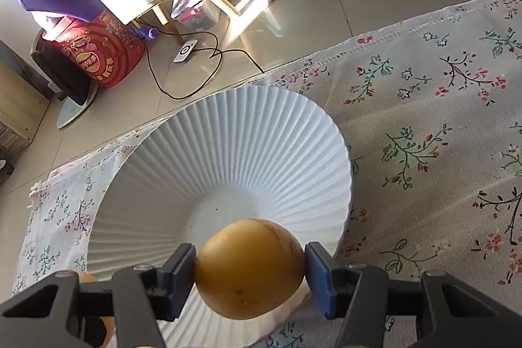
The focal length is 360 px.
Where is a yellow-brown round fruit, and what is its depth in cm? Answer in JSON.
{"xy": [251, 267], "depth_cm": 12.3}
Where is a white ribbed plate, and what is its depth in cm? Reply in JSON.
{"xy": [251, 152], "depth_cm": 27.0}
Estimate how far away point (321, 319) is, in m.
0.192
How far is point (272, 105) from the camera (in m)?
0.263
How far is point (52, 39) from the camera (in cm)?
112.1
